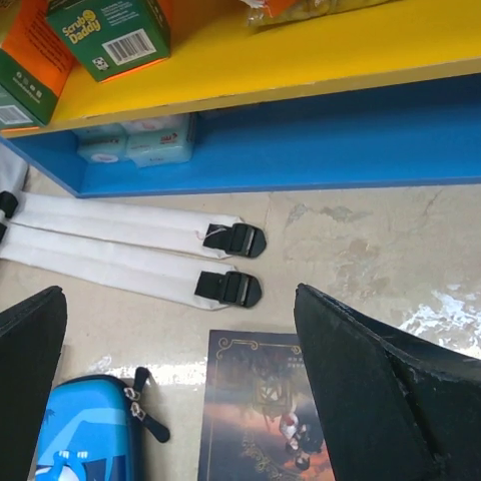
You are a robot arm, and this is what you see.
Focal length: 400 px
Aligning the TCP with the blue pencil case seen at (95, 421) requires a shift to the left.
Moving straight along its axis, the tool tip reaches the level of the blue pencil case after 0.7 in.
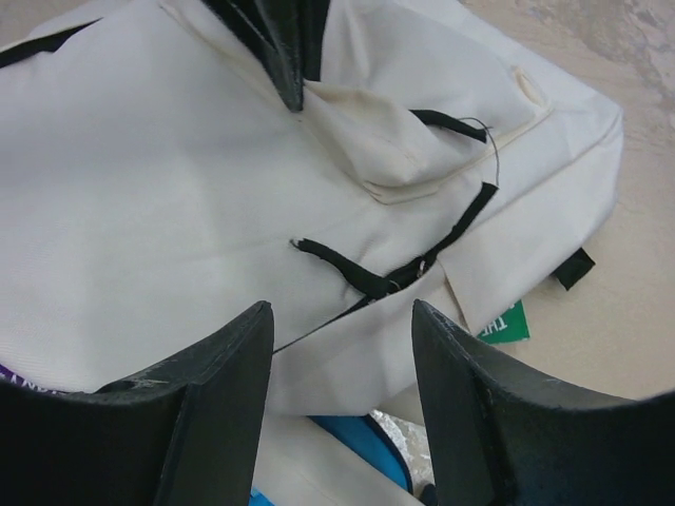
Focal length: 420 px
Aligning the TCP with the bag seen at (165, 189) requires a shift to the left.
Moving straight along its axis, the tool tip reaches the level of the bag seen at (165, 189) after 2.6 in.
